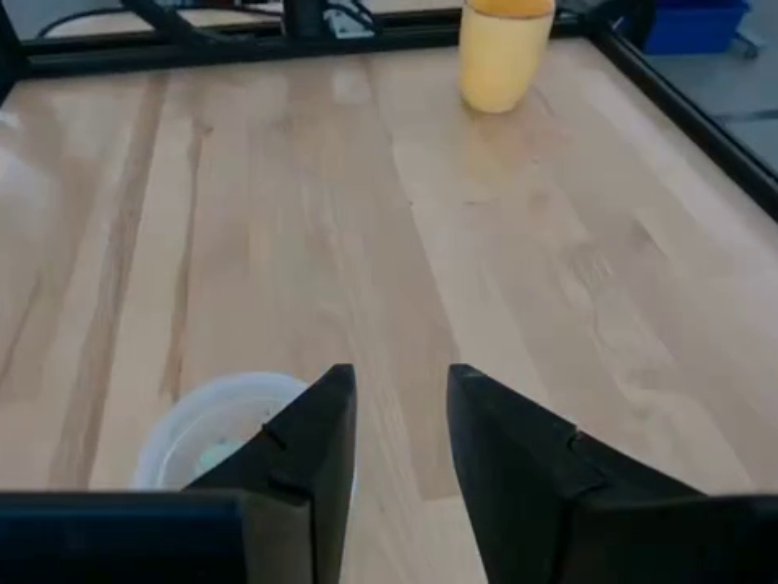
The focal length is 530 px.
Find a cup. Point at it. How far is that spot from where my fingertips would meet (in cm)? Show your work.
Where the fingertips would meet: at (399, 385), depth ≈ 10.9 cm
Cup: at (504, 25), depth ≈ 48.2 cm
Forward = object depth - fingertip depth = 48.2 - 10.9 = 37.3 cm
Right of the fingertips ≈ 13.4 cm
Down from the fingertips ≈ -26.9 cm
Total distance = √(forward² + right² + down²) = √(37.3² + 13.4² + (-26.9)²) = 47.9 cm
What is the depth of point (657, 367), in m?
0.35
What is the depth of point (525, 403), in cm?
8.6
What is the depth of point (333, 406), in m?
0.08
